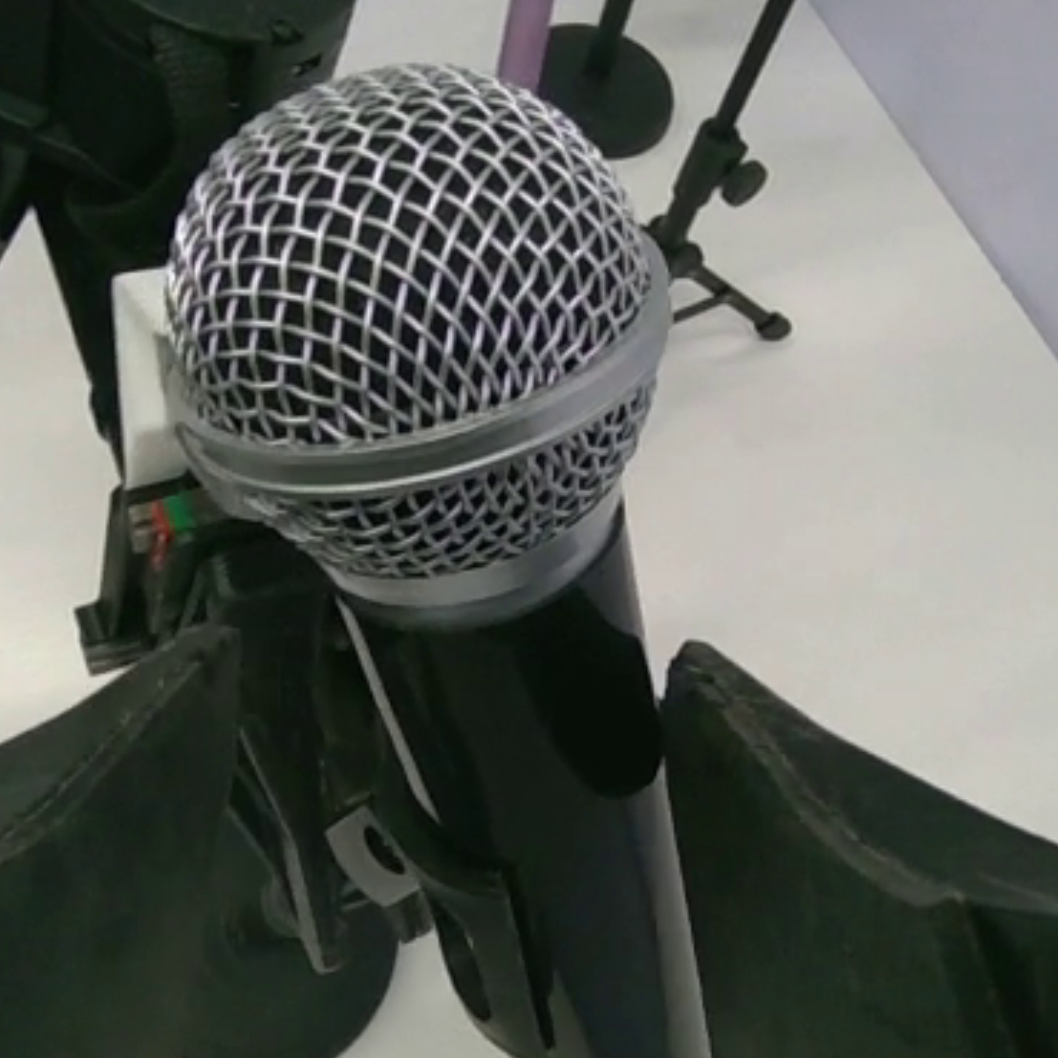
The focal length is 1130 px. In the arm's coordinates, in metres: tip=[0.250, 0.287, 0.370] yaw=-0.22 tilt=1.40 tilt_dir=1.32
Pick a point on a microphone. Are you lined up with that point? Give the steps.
Microphone: pixel (420, 322)
Where the gripper would land if lowered straight down: (357, 876)
Error right in the image ≈ -0.010 m, after correcting for the viewing angle (in raw pixels, the point is right of the landing spot)
Error up in the image ≈ 0.014 m
Image right, in the arm's axes = (cos(yaw), sin(yaw)) = (cos(-0.22), sin(-0.22)) = (0.976, -0.218)
Image up, in the arm's axes = (-sin(yaw), cos(yaw)) = (0.218, 0.976)
Move = error right * image right + error up * image up = -0.010 * (0.976, -0.218) + 0.014 * (0.218, 0.976) = (-0.007, 0.016) m
Target = tip + move = (0.250, 0.287) + (-0.007, 0.016) = (0.243, 0.303) m
Length of the move = sqrt((-0.007)^2 + 0.016^2) = 0.017 m
Lined up (within 0.02 m)? 0.017 < 0.02, so yes
